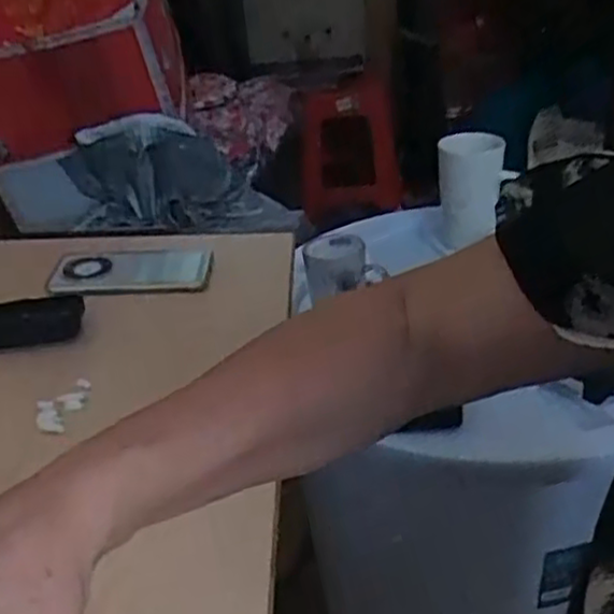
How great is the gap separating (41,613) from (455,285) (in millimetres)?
252

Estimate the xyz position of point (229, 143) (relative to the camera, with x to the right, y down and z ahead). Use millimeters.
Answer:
(-177, -374, 1741)

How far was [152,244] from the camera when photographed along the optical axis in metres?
0.853

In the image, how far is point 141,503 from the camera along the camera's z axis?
29.4 cm

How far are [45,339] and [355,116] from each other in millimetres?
1828

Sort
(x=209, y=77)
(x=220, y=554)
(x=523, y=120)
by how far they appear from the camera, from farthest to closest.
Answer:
(x=523, y=120) → (x=209, y=77) → (x=220, y=554)

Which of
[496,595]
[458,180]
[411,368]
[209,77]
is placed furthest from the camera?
[209,77]

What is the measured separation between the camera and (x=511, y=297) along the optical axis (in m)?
0.378

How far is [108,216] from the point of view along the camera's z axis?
141.2 centimetres

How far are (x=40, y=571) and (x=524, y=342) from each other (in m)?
0.245

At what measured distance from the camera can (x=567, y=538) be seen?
0.774 meters

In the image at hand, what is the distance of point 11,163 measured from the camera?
134.0 centimetres

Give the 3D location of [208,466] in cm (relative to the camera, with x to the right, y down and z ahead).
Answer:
(-4.2, 6.8, 32.2)

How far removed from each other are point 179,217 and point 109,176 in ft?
0.516

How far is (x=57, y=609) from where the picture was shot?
0.249 meters

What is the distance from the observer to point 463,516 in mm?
803

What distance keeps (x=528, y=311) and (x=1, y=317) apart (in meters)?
0.518

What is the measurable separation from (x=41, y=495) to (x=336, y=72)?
2493 mm

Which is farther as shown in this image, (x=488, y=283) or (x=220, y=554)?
(x=220, y=554)

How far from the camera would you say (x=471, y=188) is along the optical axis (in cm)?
100.6

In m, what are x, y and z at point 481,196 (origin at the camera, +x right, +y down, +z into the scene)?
(0.233, -0.148, 1.010)

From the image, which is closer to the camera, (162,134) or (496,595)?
(496,595)

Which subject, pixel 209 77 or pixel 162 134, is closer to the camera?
pixel 162 134
